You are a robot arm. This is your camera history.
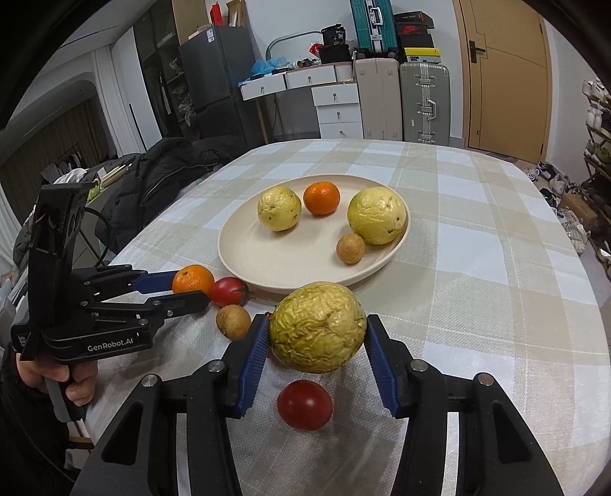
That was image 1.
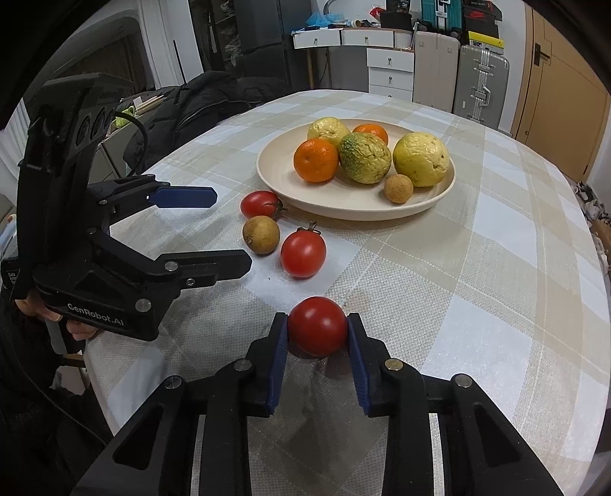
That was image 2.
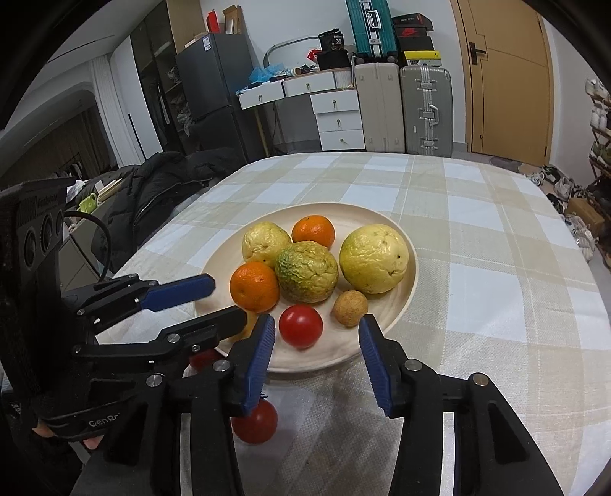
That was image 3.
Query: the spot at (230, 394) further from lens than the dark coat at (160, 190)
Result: nope
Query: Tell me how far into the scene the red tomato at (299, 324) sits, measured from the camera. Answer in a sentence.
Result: The scene depth at the red tomato at (299, 324) is 14.9 cm.
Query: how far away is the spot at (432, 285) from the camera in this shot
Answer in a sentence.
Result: In camera coordinates, the spot at (432, 285) has a depth of 19.2 cm.
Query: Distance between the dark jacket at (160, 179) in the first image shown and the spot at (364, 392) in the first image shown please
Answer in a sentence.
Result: The spot at (364, 392) in the first image shown lies at a distance from the dark jacket at (160, 179) in the first image shown of about 80.9 cm.
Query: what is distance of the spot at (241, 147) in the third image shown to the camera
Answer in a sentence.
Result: Relative to the camera, the spot at (241, 147) in the third image shown sits at a depth of 221.5 cm.
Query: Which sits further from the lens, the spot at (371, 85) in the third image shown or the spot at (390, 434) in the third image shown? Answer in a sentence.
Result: Of the spot at (390, 434) in the third image shown and the spot at (371, 85) in the third image shown, the one farther from the camera is the spot at (371, 85) in the third image shown.
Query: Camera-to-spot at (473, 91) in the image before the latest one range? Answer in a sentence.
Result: Relative to the camera, the spot at (473, 91) in the image before the latest one sits at a depth of 110.2 cm.
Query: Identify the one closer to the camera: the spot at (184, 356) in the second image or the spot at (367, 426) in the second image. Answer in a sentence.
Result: Between the spot at (184, 356) in the second image and the spot at (367, 426) in the second image, the one that comes first in depth is the spot at (367, 426) in the second image.
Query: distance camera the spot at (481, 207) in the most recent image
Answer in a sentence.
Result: The spot at (481, 207) in the most recent image has a depth from the camera of 27.3 cm.
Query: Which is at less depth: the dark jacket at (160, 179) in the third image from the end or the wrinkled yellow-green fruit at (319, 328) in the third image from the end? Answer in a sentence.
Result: Of the dark jacket at (160, 179) in the third image from the end and the wrinkled yellow-green fruit at (319, 328) in the third image from the end, the shallower in depth is the wrinkled yellow-green fruit.
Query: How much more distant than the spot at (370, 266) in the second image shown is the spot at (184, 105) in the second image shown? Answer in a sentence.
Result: The extra depth of the spot at (184, 105) in the second image shown over the spot at (370, 266) in the second image shown is 39.5 cm.
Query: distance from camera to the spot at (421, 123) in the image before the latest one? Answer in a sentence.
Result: Looking through the camera, the spot at (421, 123) in the image before the latest one is about 34.1 cm away.
